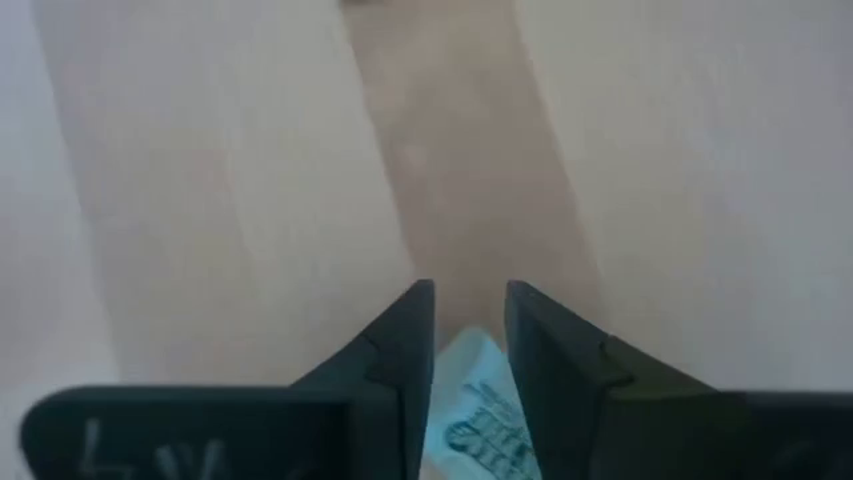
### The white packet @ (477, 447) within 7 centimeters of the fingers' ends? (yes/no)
yes

